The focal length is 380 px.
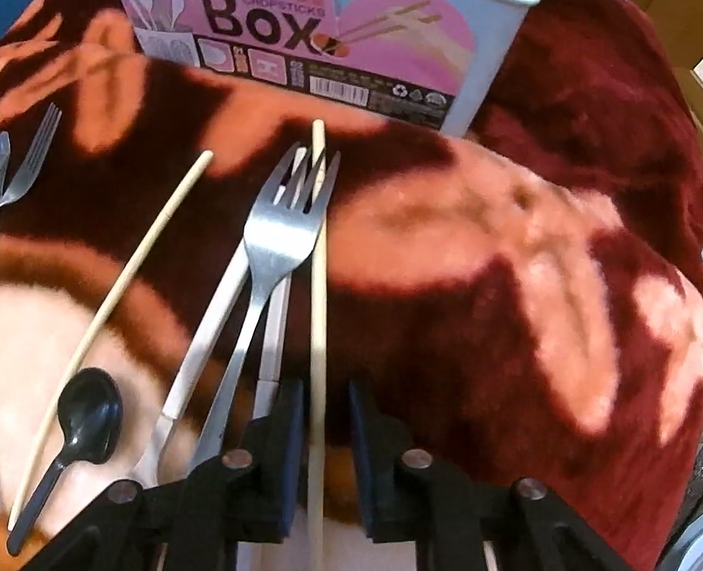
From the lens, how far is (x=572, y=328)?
13.2cm

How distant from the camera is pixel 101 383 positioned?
0.334 ft

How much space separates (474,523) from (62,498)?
148 millimetres

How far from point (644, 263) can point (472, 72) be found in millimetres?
117

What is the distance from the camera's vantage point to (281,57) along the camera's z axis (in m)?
0.139

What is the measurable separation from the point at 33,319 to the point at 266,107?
0.450 ft

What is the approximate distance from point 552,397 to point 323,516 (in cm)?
9.3

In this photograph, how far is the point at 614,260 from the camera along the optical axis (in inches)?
5.47

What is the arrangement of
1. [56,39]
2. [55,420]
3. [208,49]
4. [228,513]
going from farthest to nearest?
[56,39], [208,49], [55,420], [228,513]

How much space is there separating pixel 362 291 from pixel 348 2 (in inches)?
4.06

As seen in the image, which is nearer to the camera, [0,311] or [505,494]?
[505,494]

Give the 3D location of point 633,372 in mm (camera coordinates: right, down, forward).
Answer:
(125, 37, 129)

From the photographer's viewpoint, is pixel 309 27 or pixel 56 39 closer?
pixel 309 27

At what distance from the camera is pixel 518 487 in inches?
2.71

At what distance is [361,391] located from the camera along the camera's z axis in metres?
0.112

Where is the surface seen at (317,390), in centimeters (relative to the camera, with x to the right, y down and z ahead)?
(-1.1, 3.4, 11.9)

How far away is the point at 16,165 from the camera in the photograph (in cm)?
13.4

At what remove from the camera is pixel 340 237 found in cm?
13.5

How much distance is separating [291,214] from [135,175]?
73mm

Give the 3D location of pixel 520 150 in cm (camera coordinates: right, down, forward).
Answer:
(8.8, -7.0, 17.4)

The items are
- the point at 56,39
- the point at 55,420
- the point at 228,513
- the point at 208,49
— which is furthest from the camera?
the point at 56,39

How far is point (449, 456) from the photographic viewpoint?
117mm

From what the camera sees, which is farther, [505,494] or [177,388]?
[177,388]
